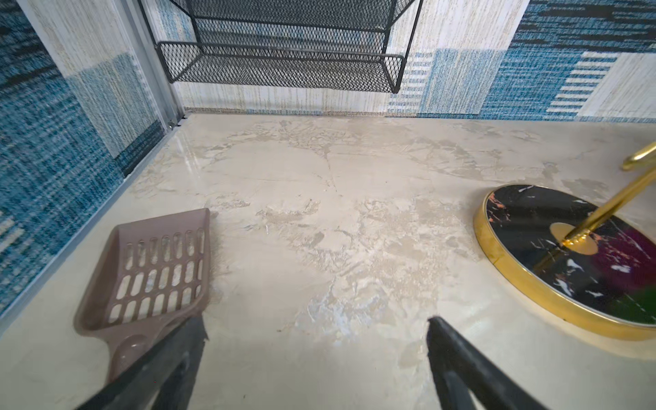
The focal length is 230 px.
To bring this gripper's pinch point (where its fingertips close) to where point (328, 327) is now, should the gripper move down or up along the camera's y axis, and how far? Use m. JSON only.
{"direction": "down", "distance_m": 0.044}

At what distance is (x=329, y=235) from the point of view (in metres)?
0.244

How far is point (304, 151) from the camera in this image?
356 mm

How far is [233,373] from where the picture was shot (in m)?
0.158

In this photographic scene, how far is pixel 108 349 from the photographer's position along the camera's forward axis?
0.497 feet

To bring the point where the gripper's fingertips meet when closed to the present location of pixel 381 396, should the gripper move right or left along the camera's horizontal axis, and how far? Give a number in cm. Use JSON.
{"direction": "right", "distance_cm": 4.5}

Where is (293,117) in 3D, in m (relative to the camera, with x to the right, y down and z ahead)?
(-0.041, -0.144, 0.438)

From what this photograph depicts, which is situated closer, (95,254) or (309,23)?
(95,254)

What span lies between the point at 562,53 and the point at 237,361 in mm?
672

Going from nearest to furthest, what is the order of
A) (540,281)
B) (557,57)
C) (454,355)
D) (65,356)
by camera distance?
1. (454,355)
2. (65,356)
3. (540,281)
4. (557,57)

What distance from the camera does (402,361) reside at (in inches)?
6.52

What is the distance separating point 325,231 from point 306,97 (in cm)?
31.4

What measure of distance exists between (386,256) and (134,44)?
1.640 ft

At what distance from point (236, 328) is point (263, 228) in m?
0.095

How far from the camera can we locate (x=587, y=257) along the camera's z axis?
0.681 feet

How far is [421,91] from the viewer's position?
46.0cm

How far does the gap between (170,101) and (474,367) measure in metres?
0.547

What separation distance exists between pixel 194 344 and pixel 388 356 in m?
0.139

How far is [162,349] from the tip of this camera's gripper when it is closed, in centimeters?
5.2

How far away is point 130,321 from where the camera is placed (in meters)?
0.174

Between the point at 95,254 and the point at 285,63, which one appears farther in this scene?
the point at 285,63

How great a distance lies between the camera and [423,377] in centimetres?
15.9

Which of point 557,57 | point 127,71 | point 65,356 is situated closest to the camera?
point 65,356

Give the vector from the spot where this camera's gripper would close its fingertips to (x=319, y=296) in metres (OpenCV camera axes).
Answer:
(0.005, 0.028, 0.104)

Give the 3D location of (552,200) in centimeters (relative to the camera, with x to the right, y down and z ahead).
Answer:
(26.9, 0.2, 25.9)

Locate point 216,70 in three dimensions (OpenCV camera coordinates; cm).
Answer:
(-16.6, -20.2, 38.8)
